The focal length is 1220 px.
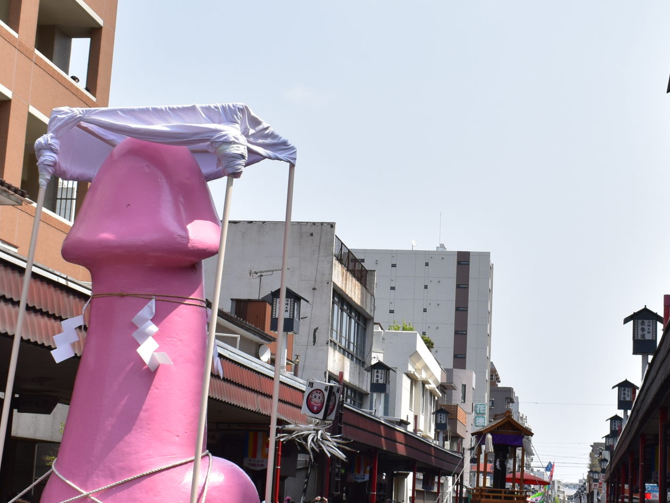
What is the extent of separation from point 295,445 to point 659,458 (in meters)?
9.42

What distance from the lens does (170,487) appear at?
6.40 m

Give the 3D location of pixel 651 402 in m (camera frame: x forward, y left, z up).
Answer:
(25.78, -6.79, -3.24)

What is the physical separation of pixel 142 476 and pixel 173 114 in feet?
6.33

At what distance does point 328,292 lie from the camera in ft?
172

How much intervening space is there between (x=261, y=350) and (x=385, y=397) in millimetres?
32182

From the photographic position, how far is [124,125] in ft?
21.9

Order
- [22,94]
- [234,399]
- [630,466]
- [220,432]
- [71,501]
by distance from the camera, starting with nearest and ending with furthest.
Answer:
[71,501]
[234,399]
[22,94]
[220,432]
[630,466]

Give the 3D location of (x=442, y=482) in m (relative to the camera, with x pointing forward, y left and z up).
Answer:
(78.52, -6.95, -14.94)

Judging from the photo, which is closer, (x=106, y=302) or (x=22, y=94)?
(x=106, y=302)

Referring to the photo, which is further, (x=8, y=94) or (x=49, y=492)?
(x=8, y=94)

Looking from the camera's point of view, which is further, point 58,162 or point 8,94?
point 8,94

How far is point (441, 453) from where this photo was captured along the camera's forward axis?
168 ft

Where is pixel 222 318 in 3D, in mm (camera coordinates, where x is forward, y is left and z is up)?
(29688, 2702, -1629)

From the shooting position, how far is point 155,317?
6641 millimetres

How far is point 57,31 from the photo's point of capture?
2679 cm

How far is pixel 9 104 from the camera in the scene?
22993 millimetres

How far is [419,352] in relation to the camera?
73989 millimetres

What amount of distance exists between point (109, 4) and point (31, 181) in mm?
4688

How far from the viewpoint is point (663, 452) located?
2855cm

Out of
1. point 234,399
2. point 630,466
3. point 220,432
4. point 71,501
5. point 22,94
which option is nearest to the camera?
point 71,501

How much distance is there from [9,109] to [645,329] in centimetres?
2533

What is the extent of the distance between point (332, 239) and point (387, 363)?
19.0m
